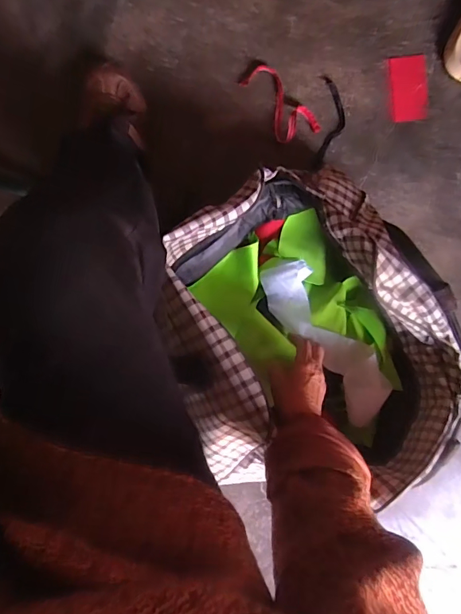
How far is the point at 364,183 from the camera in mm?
728

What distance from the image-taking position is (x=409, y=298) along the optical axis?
0.545 m

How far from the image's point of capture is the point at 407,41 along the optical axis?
69.5cm

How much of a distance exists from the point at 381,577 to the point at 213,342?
0.265m

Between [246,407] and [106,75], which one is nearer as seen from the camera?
[246,407]

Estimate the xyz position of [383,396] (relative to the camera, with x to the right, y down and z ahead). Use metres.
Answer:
(0.222, 0.130, 0.634)

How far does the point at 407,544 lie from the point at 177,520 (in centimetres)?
20.7

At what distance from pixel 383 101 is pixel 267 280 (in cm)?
35.3

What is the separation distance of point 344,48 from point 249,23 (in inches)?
6.18

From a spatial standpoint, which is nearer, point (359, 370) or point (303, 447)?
point (303, 447)

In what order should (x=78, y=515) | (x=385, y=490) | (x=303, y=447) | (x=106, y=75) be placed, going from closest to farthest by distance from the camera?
(x=78, y=515), (x=303, y=447), (x=385, y=490), (x=106, y=75)

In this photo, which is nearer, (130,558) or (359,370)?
(130,558)

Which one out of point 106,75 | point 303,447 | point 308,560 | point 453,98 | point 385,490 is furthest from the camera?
point 453,98

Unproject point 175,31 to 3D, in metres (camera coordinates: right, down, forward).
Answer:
(-0.083, -0.416, 0.658)

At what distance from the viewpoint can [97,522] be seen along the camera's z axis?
10.95 inches

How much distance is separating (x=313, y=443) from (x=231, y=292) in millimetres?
266

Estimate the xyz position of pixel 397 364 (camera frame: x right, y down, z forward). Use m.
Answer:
(0.252, 0.087, 0.661)

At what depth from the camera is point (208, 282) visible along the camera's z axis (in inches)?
25.39

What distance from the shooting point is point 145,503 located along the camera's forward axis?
0.942 ft

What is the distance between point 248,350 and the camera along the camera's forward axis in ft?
2.160

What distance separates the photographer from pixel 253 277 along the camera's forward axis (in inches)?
25.54

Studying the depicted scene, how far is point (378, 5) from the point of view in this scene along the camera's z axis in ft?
2.253

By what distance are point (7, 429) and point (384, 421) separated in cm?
53.4
